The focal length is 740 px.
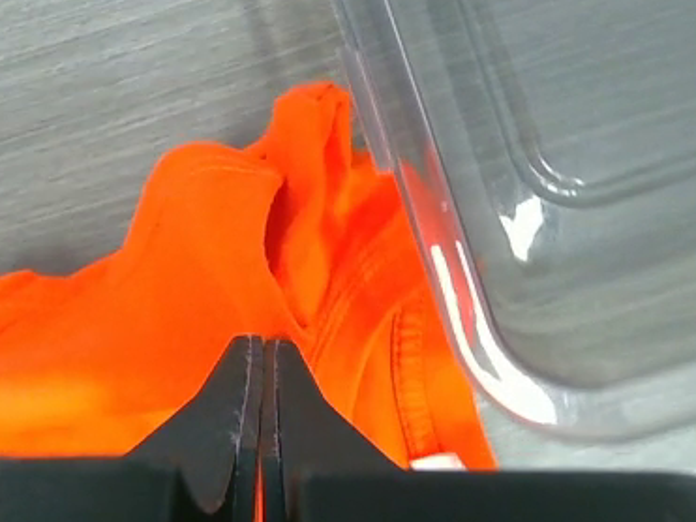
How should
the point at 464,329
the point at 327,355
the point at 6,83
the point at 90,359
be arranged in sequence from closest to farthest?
the point at 464,329, the point at 90,359, the point at 327,355, the point at 6,83

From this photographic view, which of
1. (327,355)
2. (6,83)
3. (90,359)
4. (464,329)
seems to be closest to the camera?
(464,329)

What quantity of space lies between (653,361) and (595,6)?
0.139 meters

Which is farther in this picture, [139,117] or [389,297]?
[139,117]

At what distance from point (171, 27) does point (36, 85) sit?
58 mm

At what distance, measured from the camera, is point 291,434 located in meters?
0.093

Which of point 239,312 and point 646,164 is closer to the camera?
point 239,312

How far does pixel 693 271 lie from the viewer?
297mm

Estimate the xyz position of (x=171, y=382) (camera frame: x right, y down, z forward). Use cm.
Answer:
(-5.6, 3.8, 22.8)

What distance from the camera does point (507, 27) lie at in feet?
0.959

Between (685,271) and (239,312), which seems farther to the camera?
(685,271)

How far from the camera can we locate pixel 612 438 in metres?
0.209

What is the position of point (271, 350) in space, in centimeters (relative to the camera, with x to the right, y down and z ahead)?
(-1.4, 1.6, 13.3)

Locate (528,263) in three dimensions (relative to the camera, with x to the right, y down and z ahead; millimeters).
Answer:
(69, 1, 293)

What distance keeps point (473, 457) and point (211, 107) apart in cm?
16.3

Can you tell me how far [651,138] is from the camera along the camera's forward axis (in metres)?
0.296

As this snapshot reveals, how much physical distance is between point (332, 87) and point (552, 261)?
0.108m

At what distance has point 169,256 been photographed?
0.237 metres

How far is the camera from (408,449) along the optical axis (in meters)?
0.260

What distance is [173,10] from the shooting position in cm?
28.4

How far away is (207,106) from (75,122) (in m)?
0.053

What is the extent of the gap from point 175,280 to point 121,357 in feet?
0.099

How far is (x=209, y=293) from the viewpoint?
0.235m
